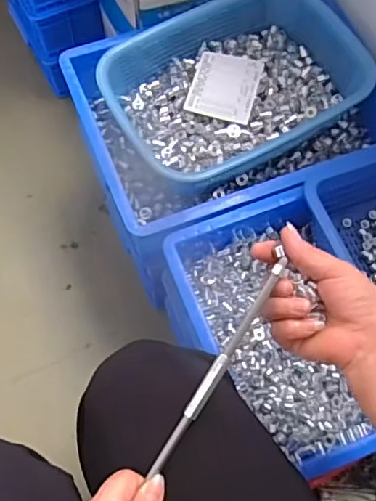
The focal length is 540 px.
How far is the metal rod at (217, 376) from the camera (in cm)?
43.9
